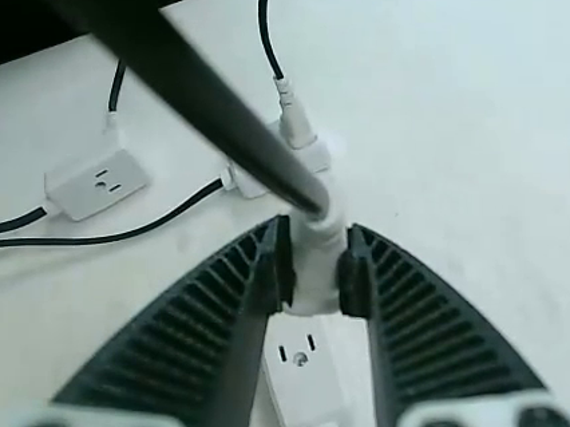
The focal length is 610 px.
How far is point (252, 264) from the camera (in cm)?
11.7
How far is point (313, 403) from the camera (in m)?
0.231
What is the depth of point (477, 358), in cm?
9.0
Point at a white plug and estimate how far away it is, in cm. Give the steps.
Pixel: (309, 398)
Edge pixels: (271, 391), (337, 371)
Span in the image = sqrt((337 - 271)^2 + (391 - 371)^2) = 69 px
Actual span: about 2.7 cm
Distance from the camera = focal length * actual span / span in the image = 610 * 2.7 / 69 = 23.9 cm
